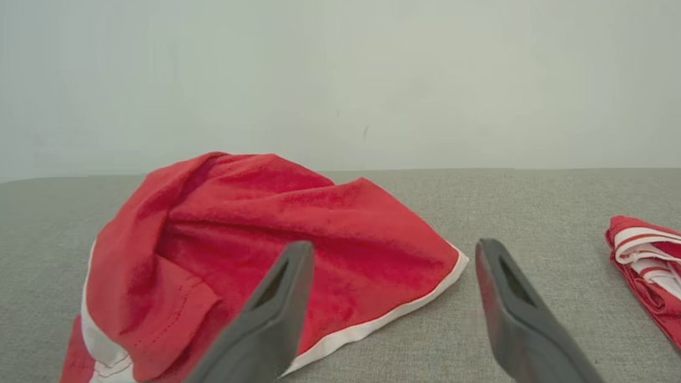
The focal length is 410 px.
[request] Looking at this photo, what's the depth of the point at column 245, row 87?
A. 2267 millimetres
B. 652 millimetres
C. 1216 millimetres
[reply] B.
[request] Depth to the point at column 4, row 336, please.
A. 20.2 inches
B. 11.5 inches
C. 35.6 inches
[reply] B.
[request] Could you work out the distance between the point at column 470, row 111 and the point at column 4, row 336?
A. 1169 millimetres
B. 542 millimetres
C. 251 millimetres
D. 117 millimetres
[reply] B.
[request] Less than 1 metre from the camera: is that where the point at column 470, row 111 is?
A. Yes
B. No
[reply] A.
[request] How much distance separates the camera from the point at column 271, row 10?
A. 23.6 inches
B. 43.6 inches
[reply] A.
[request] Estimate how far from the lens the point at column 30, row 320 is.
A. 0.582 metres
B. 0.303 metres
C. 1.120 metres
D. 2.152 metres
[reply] B.
